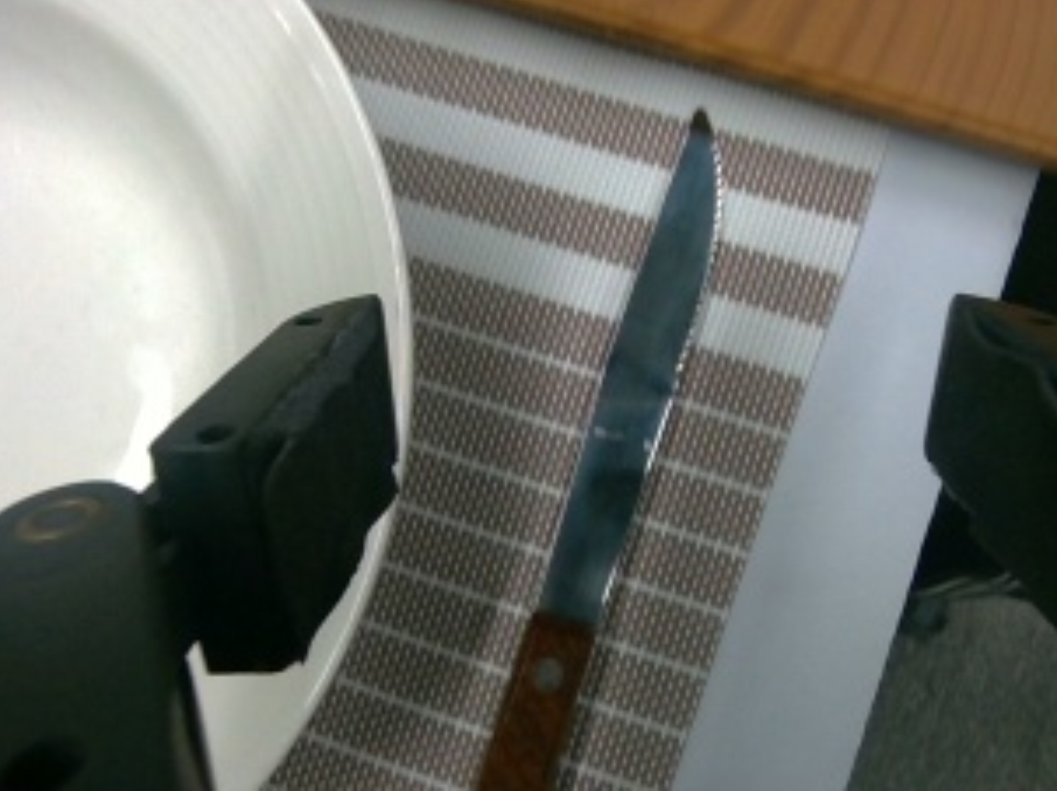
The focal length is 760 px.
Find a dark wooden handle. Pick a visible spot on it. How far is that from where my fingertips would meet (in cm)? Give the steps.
Where the fingertips would meet: pixel (677, 384), depth ≈ 11.2 cm
Dark wooden handle: pixel (533, 719), depth ≈ 14.3 cm
Ahead = object depth - fingertip depth = 14.3 - 11.2 = 3.1 cm
Right of the fingertips ≈ -2.4 cm
Down from the fingertips ≈ 6.4 cm
Total distance = sqrt(ahead^2 + right^2 + down^2) = sqrt(3.1^2 + (-2.4)^2 + 6.4^2) = 7.5 cm
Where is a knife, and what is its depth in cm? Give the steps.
Pixel: (649, 351)
Edge pixels: (581, 447), (647, 467)
Size in pixels = sqrt((647 - 581)^2 + (467 - 447)^2) = 69 px
Physical size ≈ 1.4 cm
Distance from the camera = focal length * physical size / size in pixels = 760 * 1.4 / 69 = 15.4 cm
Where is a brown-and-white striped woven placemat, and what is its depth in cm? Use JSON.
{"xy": [530, 117], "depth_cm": 16.3}
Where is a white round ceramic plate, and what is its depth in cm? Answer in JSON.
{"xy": [127, 187], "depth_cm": 15.7}
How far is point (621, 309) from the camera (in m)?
0.160
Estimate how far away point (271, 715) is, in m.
0.126
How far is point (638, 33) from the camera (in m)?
0.154
